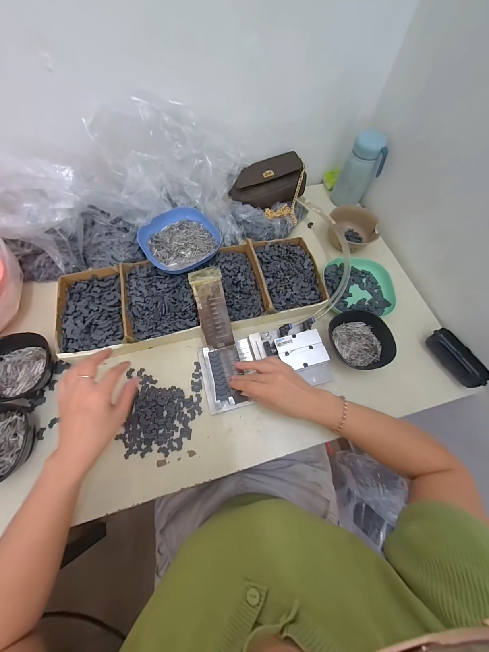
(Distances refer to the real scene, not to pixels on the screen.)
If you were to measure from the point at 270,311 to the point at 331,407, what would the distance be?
182mm

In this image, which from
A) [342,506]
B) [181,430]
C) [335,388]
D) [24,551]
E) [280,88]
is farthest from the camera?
[342,506]

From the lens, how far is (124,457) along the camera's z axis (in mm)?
365

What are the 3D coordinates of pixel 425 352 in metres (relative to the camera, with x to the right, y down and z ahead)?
(0.344, 0.050, 0.453)

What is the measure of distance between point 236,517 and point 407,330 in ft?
1.512

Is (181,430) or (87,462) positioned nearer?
(87,462)

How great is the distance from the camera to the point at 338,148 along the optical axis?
0.566 metres

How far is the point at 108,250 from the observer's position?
1.528ft

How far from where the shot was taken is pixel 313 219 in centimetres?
58.8

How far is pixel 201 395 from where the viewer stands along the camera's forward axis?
40.8 centimetres

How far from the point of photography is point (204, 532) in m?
0.284

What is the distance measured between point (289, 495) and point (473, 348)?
0.434 metres

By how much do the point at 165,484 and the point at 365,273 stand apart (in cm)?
54.1

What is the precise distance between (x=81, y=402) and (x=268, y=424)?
0.881 ft

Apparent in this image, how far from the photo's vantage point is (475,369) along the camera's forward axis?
1.393ft

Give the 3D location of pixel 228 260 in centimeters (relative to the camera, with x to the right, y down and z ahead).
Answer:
(-3.3, -13.2, 47.8)

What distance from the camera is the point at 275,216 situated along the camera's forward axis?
537 millimetres

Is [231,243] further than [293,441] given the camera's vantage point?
Yes

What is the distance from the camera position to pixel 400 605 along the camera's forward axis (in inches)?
7.82

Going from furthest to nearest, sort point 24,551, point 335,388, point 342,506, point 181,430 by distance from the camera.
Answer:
point 342,506
point 335,388
point 181,430
point 24,551

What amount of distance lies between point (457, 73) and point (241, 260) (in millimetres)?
508

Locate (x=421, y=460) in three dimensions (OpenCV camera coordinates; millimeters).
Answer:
(227, 172, 306)

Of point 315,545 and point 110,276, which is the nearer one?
point 315,545
